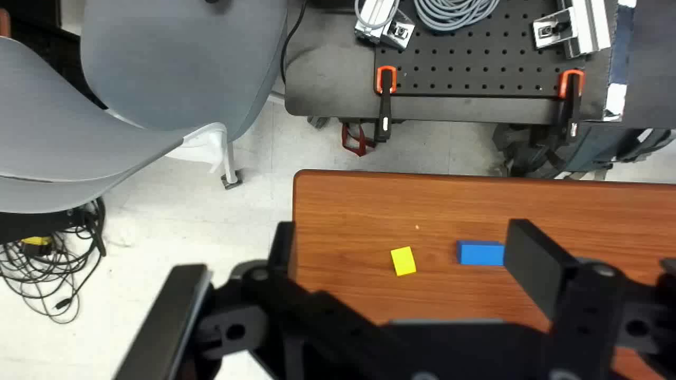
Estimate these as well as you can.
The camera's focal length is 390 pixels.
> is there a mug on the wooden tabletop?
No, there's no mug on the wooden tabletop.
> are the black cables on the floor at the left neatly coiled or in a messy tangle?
in a messy tangle
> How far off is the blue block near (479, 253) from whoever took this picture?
It's 56.5 cm away.
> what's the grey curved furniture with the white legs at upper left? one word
chair
